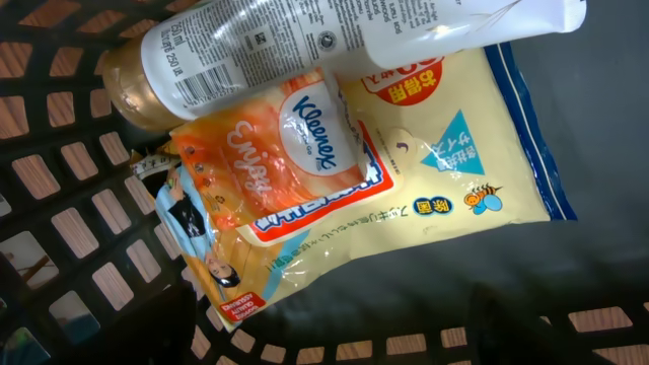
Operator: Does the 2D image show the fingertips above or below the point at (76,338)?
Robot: above
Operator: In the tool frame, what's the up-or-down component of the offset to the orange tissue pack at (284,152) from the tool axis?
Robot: 2.4 centimeters up
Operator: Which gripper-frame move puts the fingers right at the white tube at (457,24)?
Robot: 5.6 centimeters right / 7.2 centimeters up / 8.3 centimeters forward
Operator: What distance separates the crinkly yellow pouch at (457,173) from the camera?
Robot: about 16.1 centimeters
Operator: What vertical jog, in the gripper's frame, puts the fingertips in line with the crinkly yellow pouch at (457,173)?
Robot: 0.6 centimeters up
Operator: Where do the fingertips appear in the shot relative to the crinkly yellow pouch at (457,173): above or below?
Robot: below
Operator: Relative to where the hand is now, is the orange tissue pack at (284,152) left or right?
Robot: left
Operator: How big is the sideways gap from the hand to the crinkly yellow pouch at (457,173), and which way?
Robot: 6.5 centimeters right
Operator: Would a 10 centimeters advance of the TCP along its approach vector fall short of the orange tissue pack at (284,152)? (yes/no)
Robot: no
